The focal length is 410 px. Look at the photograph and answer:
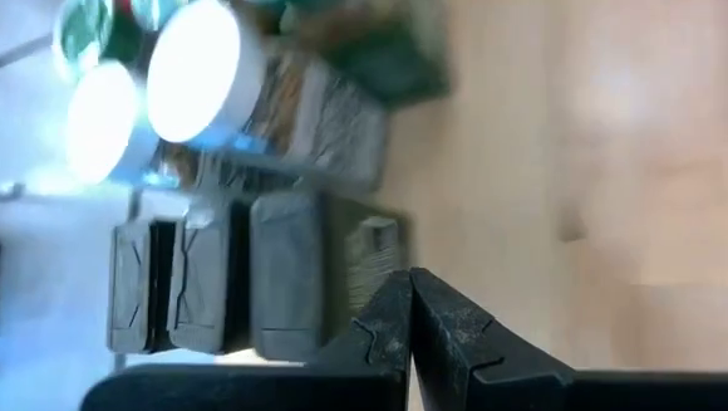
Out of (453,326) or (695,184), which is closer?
(453,326)

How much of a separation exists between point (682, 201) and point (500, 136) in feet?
0.290

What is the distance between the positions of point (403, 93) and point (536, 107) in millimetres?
59

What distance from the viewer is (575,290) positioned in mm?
195

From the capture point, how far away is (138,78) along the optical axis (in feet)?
0.484

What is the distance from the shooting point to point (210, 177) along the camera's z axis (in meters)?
0.175

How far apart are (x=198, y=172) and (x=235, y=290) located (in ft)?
0.175

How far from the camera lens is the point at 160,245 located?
17.4cm

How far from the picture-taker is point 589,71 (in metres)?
0.207

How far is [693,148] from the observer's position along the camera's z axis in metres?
0.180

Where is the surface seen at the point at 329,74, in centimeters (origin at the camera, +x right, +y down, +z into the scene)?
(-1.3, -5.1, 16.1)

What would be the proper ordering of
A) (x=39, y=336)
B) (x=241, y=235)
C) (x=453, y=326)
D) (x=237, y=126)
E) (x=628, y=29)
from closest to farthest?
(x=453, y=326) < (x=237, y=126) < (x=241, y=235) < (x=628, y=29) < (x=39, y=336)

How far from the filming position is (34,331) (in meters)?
1.669

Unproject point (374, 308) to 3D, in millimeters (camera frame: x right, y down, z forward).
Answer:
(2, 20, 78)

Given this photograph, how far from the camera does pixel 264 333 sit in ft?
0.465

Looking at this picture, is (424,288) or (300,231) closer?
(424,288)

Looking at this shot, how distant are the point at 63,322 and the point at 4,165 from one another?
3.095 feet
